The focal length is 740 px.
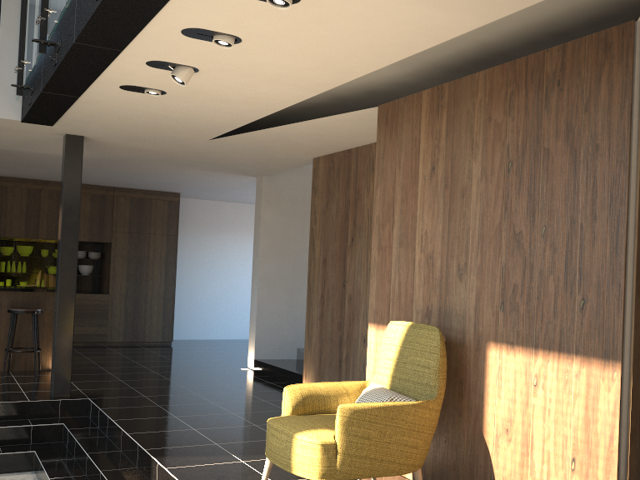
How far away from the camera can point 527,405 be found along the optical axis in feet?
13.3

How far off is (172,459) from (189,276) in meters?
9.02

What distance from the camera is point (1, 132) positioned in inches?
308

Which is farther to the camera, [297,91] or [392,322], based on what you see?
[297,91]

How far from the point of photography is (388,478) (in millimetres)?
5015

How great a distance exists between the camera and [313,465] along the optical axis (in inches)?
157

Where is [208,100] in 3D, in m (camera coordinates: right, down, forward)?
(-0.87, -1.09, 5.82)

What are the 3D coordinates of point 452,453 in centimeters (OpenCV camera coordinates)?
(84, 135, 461)

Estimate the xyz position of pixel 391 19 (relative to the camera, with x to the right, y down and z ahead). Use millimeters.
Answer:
(363, -1120, 3780)

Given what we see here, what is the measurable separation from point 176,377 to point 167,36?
5.82 meters

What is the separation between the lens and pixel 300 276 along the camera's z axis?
1045 cm

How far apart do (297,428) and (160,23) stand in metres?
2.36

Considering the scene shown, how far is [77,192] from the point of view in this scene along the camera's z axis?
7.71 metres

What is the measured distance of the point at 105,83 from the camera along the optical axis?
17.9ft

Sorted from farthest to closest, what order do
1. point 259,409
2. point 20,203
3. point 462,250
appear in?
point 20,203 → point 259,409 → point 462,250

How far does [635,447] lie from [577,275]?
0.89 meters

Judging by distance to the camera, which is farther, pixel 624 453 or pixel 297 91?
pixel 297 91

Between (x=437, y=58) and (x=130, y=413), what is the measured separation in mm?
4205

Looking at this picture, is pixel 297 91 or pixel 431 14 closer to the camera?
pixel 431 14

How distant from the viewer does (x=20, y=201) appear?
473 inches

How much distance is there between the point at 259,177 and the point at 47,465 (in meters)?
5.16

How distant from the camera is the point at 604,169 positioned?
3687 mm

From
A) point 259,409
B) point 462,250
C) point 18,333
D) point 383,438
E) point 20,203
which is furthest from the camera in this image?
point 20,203
